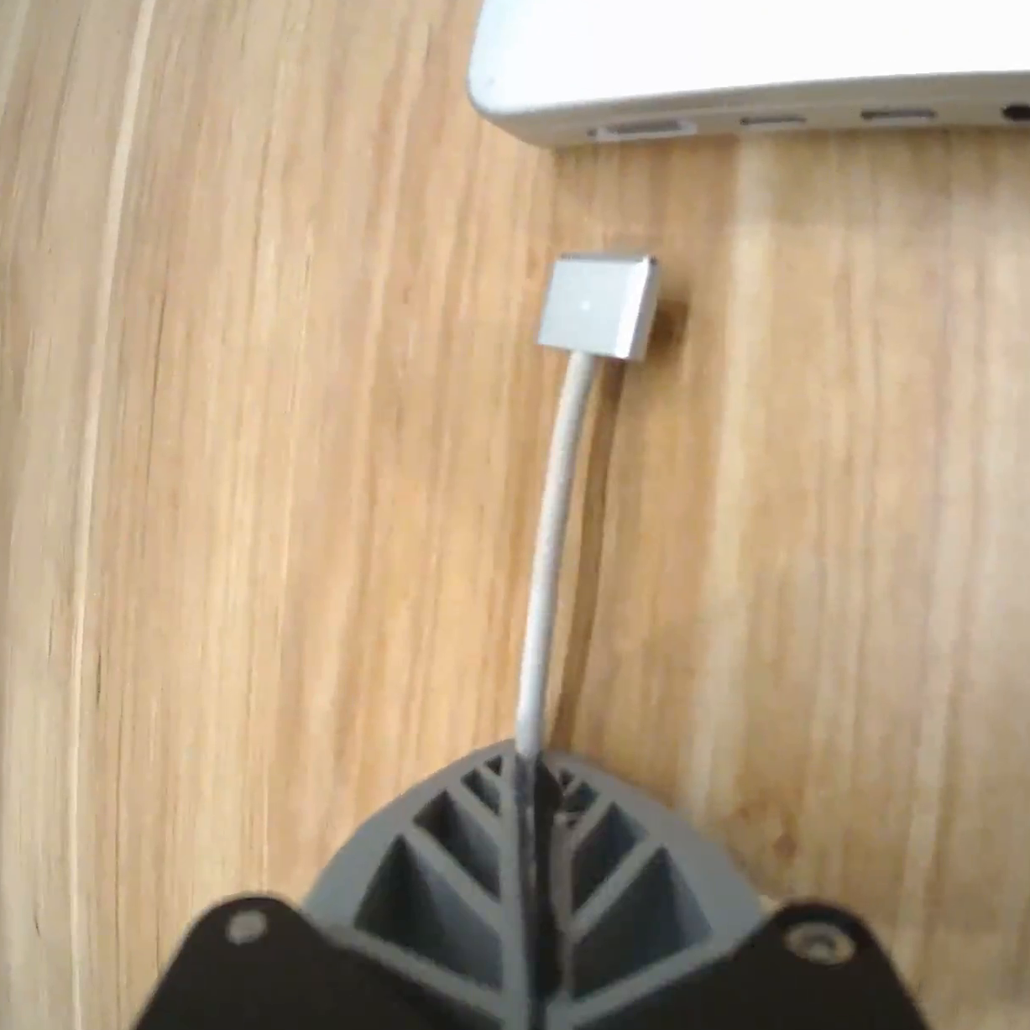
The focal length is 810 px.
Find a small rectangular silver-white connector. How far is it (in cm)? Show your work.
Pixel: (603, 295)
Endpoints: (591, 353), (608, 253)
Apparent size = sqrt((608 - 591)^2 + (353 - 253)^2) = 101 px
Real size ≈ 1.3 cm
Distance = focal length * real size / apparent size = 810 * 1.3 / 101 = 10.4 cm
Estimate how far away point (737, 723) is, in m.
0.102
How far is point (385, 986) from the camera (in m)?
0.067
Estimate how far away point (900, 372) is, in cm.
9.1
